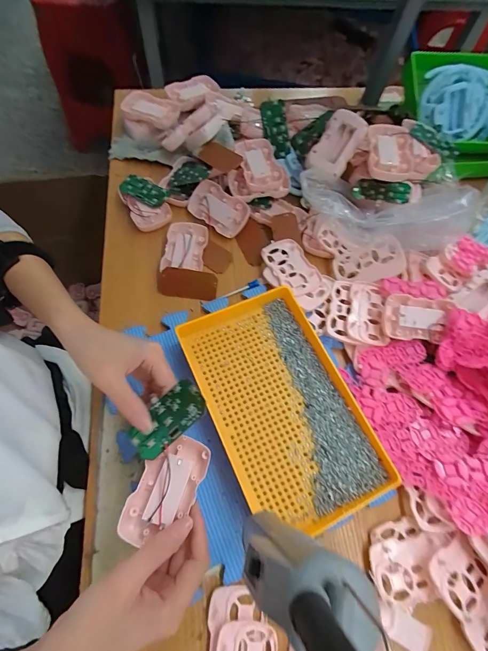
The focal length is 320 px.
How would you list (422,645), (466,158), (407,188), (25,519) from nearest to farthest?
1. (25,519)
2. (422,645)
3. (407,188)
4. (466,158)

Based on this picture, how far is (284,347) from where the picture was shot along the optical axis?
39.1 centimetres

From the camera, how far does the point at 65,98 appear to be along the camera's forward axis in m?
1.324

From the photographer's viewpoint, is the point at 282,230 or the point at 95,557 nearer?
the point at 95,557

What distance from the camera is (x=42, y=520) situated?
0.901 feet

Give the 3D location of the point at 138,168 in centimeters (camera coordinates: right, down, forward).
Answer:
(-16.5, -24.5, 50.7)

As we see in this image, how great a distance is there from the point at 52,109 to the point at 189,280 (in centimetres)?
168.7

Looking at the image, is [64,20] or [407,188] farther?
[64,20]

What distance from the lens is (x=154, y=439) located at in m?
0.280

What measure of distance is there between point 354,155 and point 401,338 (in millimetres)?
261

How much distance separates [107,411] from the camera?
367mm

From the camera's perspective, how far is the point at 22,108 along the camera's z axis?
1.485 m

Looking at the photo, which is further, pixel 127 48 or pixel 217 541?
pixel 127 48

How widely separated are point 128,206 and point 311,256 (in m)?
0.274

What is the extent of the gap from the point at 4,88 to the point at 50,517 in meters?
1.954

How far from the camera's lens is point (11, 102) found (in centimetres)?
146.8

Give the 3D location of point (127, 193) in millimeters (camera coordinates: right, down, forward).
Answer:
(-169, -192, 472)

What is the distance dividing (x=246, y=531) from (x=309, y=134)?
517mm

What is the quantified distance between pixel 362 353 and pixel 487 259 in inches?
9.70

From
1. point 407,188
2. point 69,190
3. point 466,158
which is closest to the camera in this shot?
point 407,188

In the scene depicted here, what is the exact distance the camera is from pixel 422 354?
38.4 centimetres

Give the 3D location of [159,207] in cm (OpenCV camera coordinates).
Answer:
(-12.1, -16.9, 46.5)

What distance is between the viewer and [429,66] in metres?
0.522
